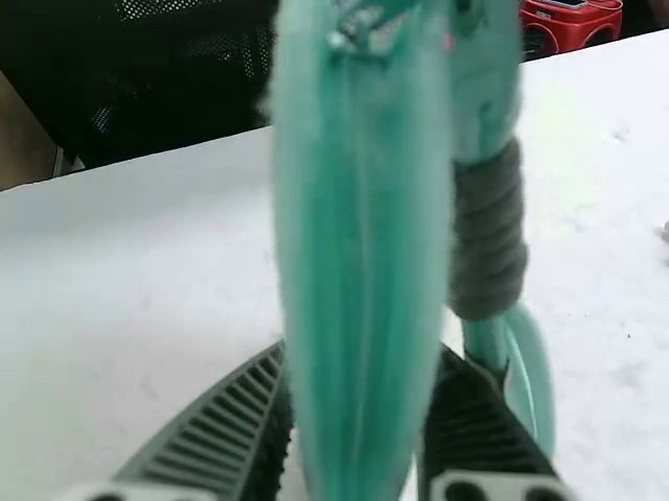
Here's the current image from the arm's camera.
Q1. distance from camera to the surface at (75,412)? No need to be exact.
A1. Around 26 cm.

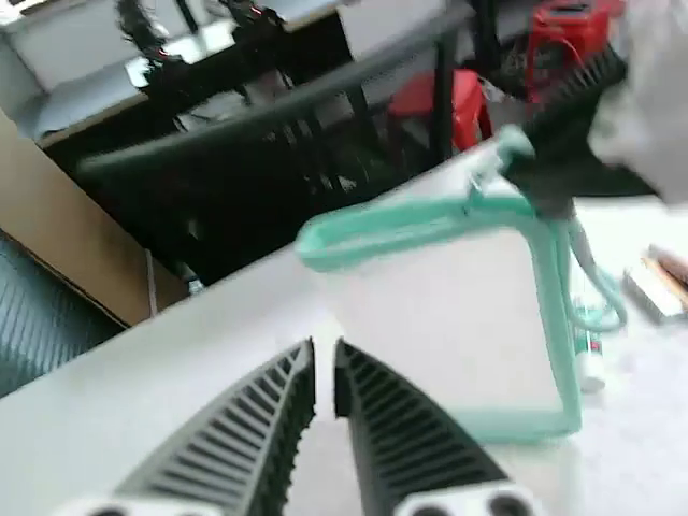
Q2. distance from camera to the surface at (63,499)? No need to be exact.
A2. Around 45 cm.

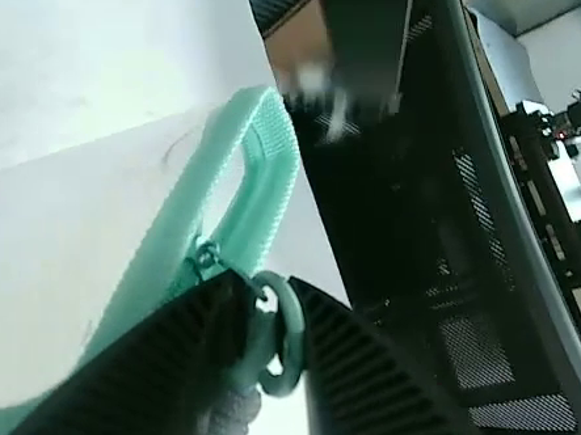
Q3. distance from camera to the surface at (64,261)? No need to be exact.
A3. Around 31 cm.

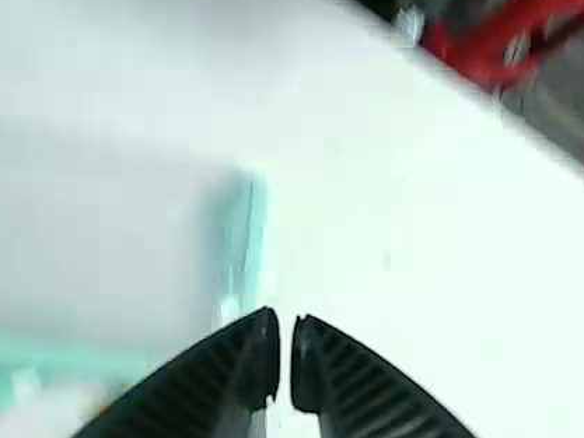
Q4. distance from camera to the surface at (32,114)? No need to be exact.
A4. Around 35 cm.

